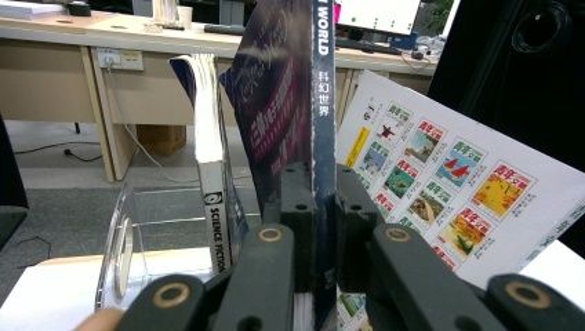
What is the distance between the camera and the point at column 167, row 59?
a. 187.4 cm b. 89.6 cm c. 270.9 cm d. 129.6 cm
d. 129.6 cm
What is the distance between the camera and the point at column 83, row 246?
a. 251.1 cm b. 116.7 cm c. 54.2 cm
b. 116.7 cm
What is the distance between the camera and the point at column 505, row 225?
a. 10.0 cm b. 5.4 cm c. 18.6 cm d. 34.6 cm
c. 18.6 cm
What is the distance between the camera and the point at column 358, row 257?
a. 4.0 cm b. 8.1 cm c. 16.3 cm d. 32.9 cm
b. 8.1 cm
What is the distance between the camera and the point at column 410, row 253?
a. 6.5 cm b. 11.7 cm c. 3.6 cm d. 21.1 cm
a. 6.5 cm
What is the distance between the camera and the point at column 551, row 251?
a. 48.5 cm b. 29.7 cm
a. 48.5 cm
